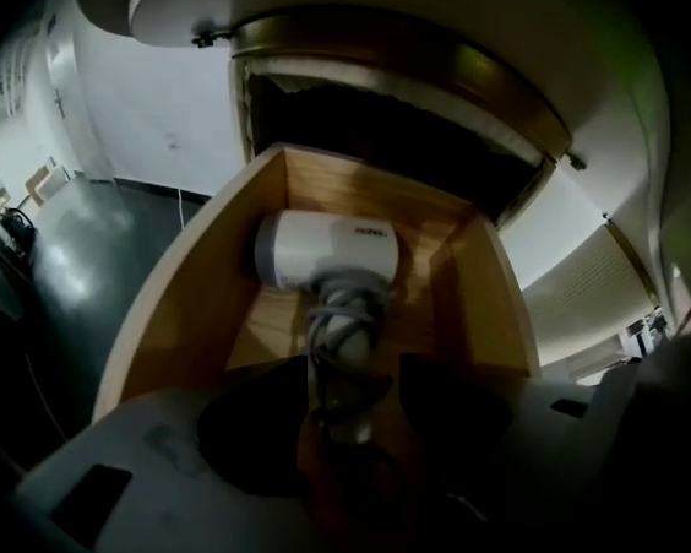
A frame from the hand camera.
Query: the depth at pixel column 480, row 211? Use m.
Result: 0.147 meters
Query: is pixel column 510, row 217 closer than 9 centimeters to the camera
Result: No
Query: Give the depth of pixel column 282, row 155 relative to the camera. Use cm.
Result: 14.4 centimeters
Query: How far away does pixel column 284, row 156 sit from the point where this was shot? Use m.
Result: 0.148 meters
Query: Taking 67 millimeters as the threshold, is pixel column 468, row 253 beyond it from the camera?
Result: Yes
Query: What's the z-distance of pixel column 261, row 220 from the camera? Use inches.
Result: 5.8 inches
